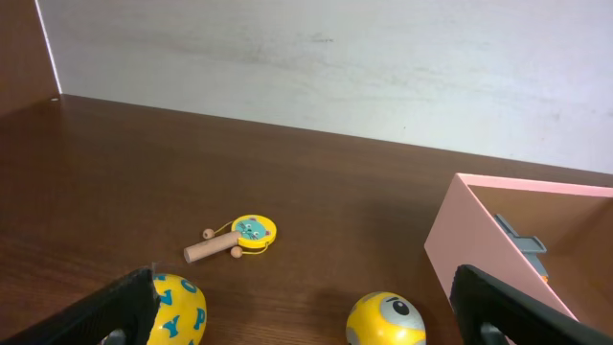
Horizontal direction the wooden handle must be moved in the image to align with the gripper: right.
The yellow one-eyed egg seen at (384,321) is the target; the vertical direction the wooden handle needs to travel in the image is down.
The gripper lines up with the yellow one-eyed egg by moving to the right.
